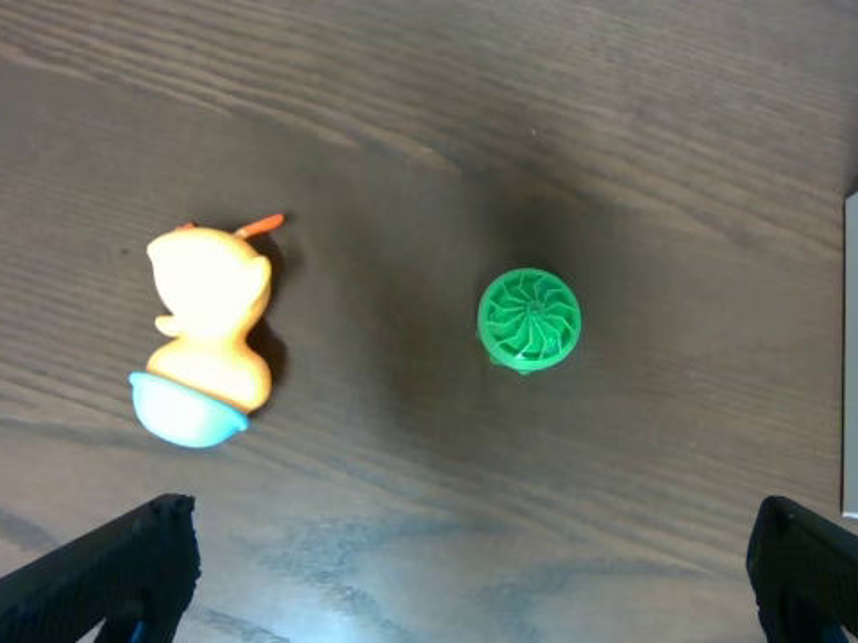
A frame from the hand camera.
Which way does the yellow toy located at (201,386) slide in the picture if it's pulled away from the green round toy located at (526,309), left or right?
Left
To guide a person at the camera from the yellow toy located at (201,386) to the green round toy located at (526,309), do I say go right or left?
Right
